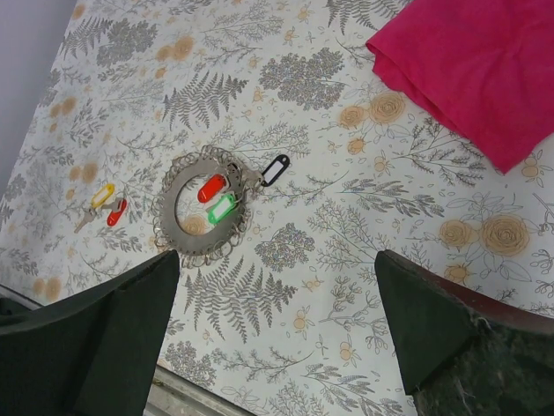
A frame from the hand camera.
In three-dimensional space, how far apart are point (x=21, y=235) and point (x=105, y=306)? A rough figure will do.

roughly 70 centimeters

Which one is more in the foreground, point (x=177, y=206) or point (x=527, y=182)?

point (x=527, y=182)

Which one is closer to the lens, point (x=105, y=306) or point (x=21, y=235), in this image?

point (x=105, y=306)

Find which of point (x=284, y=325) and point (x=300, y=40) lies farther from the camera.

point (x=300, y=40)

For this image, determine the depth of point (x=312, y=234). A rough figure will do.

roughly 39 centimeters

